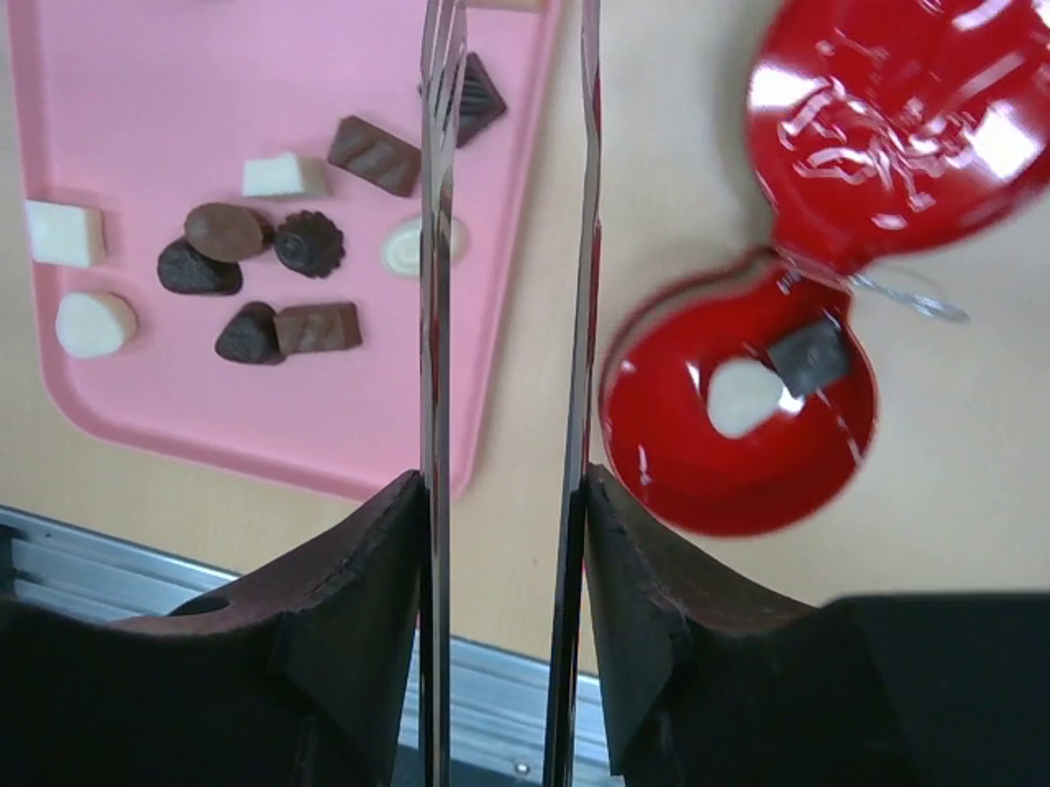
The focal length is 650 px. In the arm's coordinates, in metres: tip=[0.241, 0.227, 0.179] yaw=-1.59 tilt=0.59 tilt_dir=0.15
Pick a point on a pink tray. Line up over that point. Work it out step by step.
Pink tray: at (148, 99)
Where the gripper would land: (555, 343)
Gap right in the image ~ -0.170 m
Gap up in the image ~ 0.107 m
Image right, in the arm's axes = (cos(yaw), sin(yaw)) = (cos(-1.59), sin(-1.59)) = (-0.019, -1.000)
Image up, in the arm's axes = (-sin(yaw), cos(yaw)) = (1.000, -0.019)
Move = gap right * image right + gap up * image up = -0.170 * (-0.019, -1.000) + 0.107 * (1.000, -0.019) = (0.110, 0.168) m
New position = tip + move = (0.241, 0.227) + (0.110, 0.168) = (0.351, 0.395) m
Length of the move = sqrt(0.110**2 + 0.168**2) = 0.201 m
Lined up before the move (within 0.02 m)? 0.201 >= 0.02, so no
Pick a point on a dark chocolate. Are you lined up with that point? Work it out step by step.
Dark chocolate: at (250, 336)
Where the gripper would land: (555, 343)
Gap right in the image ~ -0.134 m
Gap up in the image ~ 0.007 m
Image right, in the arm's axes = (cos(yaw), sin(yaw)) = (cos(-1.59), sin(-1.59)) = (-0.019, -1.000)
Image up, in the arm's axes = (-sin(yaw), cos(yaw)) = (1.000, -0.019)
Move = gap right * image right + gap up * image up = -0.134 * (-0.019, -1.000) + 0.007 * (1.000, -0.019) = (0.010, 0.134) m
New position = tip + move = (0.241, 0.227) + (0.010, 0.134) = (0.251, 0.361) m
Length of the move = sqrt(0.010**2 + 0.134**2) = 0.134 m
Lined up (within 0.02 m)? 0.134 >= 0.02, so no
